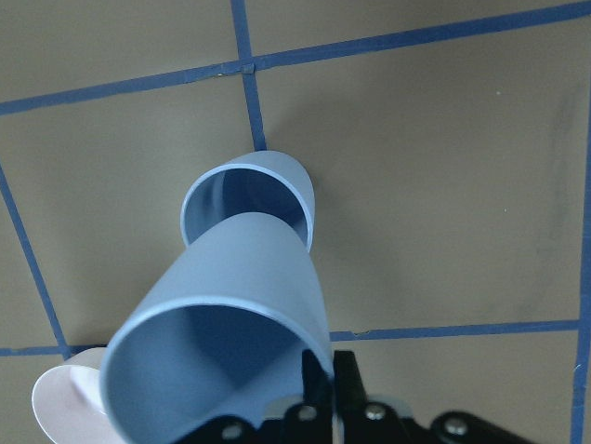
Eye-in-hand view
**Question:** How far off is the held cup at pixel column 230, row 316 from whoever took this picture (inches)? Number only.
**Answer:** 8.8

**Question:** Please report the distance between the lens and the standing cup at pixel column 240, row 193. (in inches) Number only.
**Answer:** 13.6

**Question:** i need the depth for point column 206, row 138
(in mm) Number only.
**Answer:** 350

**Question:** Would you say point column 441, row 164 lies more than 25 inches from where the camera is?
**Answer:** no

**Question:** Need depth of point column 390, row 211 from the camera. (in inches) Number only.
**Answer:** 13.7

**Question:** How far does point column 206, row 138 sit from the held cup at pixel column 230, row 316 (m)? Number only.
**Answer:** 0.176

